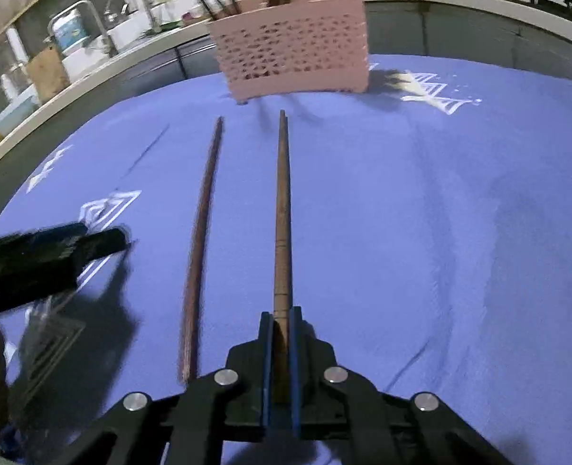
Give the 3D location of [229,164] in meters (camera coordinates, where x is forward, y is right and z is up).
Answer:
(0.223, -0.044, 0.054)

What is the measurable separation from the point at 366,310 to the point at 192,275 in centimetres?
9.6

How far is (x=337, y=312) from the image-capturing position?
4.95 inches

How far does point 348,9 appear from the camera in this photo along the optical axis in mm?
208

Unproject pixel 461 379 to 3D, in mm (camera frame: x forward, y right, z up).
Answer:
(91, 71, -58)

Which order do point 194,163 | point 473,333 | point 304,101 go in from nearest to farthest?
point 473,333 < point 194,163 < point 304,101

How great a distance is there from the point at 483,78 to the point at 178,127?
0.390 m

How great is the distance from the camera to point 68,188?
29.6 centimetres

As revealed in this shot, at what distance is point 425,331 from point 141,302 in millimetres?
152

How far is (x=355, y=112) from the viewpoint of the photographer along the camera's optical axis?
23.7 centimetres

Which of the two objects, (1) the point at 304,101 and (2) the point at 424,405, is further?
(1) the point at 304,101

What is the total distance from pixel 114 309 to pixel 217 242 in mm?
80

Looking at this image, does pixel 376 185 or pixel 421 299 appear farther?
pixel 376 185

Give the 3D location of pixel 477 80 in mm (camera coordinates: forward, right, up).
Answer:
(272, 241, 195)

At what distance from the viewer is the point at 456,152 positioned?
17.9 cm

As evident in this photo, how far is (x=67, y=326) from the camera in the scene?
156 mm

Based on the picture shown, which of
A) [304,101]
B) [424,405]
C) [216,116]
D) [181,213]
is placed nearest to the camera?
[424,405]

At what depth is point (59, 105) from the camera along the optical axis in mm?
620

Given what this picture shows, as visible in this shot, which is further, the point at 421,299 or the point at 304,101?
the point at 304,101

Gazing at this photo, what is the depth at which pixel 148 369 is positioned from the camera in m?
0.126

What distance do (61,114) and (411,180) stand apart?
95.7 centimetres

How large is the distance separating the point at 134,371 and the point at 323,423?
11.3 cm

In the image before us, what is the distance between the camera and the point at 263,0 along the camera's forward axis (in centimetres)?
28.1
